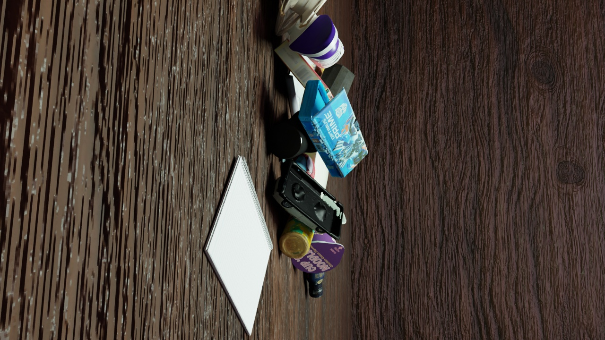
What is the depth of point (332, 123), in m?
0.847
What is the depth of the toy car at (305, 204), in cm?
91.5
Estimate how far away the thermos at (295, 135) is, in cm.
93.5
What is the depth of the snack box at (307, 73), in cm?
96.1
